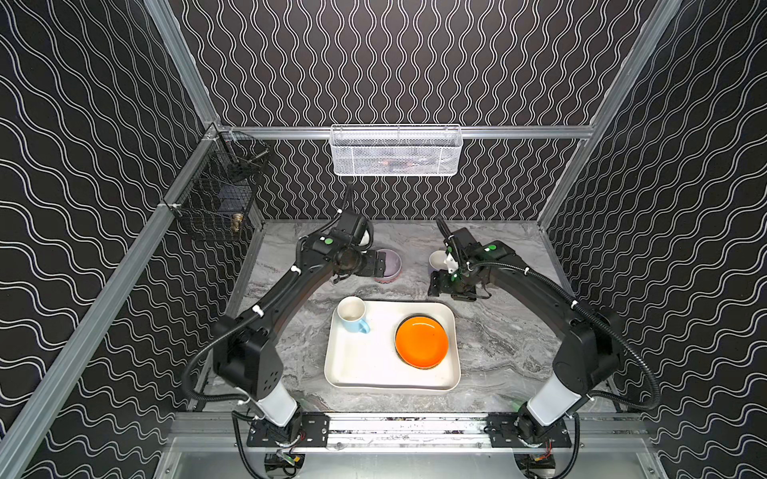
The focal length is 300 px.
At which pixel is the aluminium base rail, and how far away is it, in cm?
(353, 432), 77.0 cm
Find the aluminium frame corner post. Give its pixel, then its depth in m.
(165, 23), 0.715 m
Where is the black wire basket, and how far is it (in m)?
(216, 199), 0.966 m
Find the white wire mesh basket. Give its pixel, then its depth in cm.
(395, 150), 61.7 cm
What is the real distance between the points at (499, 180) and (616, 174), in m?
0.35
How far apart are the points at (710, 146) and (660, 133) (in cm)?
14.0
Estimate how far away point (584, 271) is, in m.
1.01
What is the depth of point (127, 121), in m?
0.62
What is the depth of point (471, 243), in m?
0.68
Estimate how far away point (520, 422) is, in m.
0.68
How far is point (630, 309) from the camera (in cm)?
80.6
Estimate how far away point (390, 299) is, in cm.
100.1
